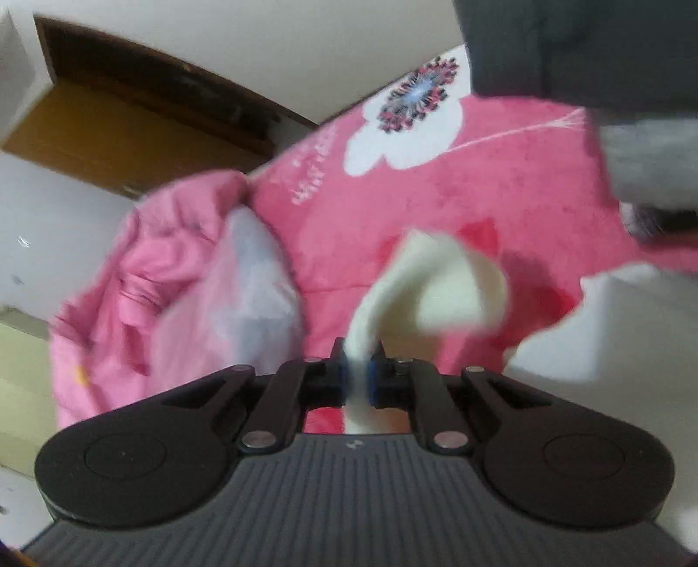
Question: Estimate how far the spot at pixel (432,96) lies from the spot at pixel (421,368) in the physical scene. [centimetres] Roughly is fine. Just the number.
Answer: 28

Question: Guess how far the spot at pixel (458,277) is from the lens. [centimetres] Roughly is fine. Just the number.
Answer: 13

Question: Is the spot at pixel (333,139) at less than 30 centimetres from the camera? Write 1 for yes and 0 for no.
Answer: 0

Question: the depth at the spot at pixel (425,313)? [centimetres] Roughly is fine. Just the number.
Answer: 13

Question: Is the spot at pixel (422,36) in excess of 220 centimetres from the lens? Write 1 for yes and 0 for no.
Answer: 0

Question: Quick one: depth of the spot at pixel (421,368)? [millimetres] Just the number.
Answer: 93

